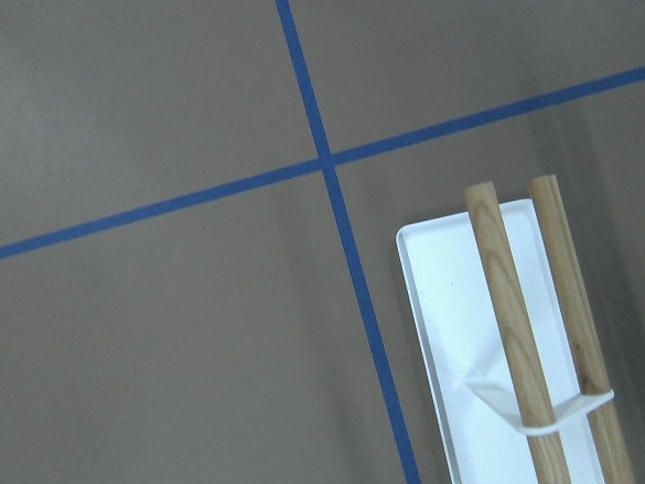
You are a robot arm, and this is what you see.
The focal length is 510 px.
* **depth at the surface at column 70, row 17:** 42.3 cm
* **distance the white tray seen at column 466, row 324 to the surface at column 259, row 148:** 20.5 cm
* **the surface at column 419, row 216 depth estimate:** 38.3 cm
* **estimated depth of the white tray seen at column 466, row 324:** 37.2 cm
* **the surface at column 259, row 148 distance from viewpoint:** 39.9 cm
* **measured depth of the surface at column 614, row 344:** 36.2 cm
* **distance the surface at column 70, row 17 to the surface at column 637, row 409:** 53.0 cm
